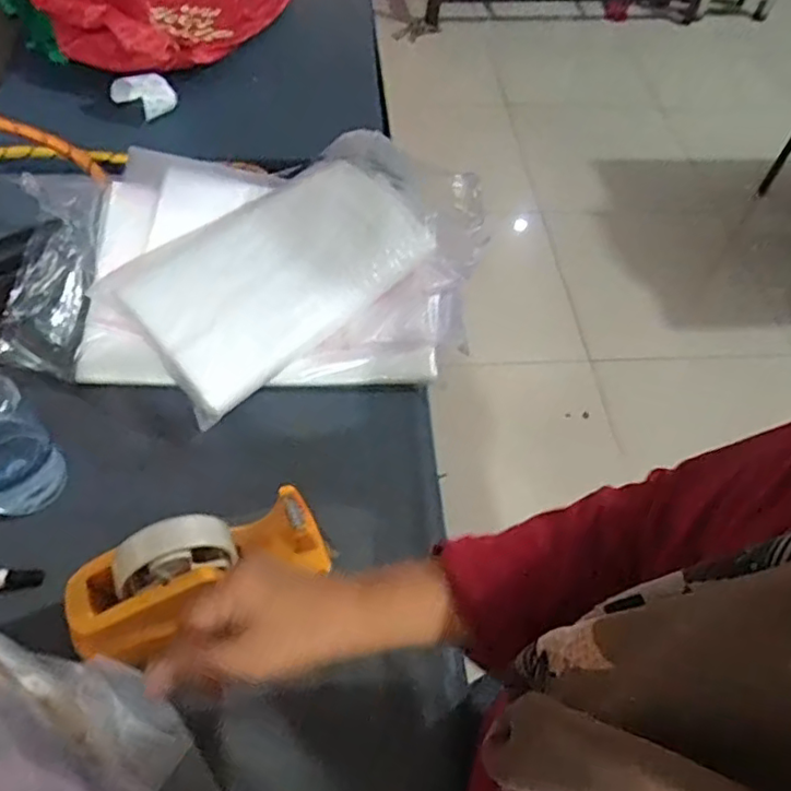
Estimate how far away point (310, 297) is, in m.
0.700
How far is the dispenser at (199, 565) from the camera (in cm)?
51.9
